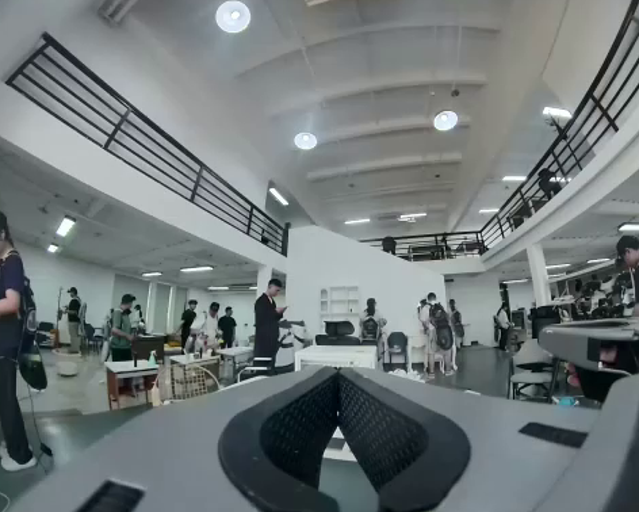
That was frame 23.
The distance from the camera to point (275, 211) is 785 cm.
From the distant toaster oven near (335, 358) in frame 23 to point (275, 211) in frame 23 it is 746 cm.
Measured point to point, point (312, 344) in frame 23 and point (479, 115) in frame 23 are 723 cm apart.
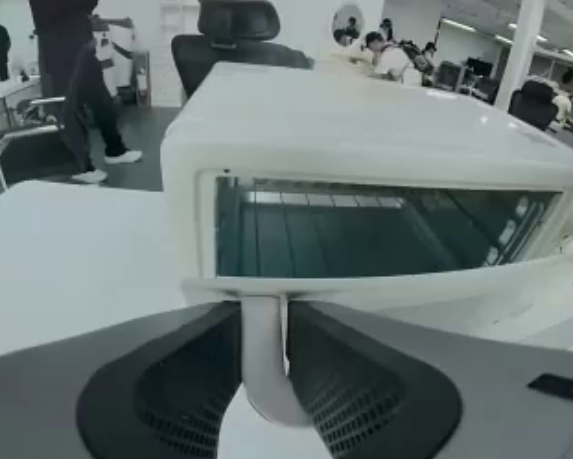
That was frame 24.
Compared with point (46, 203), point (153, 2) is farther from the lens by 197 cm.
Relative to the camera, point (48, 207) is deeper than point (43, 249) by 7 cm.
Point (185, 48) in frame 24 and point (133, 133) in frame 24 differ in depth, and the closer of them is point (185, 48) in frame 24.
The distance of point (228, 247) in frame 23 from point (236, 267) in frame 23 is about 200 cm.
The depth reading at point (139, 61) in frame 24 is 268 cm.
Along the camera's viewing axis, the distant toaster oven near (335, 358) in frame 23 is 97 cm out.
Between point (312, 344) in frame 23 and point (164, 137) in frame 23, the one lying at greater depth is point (312, 344) in frame 23.
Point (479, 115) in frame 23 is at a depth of 380 cm.
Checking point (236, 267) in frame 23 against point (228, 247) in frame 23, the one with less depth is point (228, 247) in frame 23.
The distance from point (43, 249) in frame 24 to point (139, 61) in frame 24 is 340 cm.
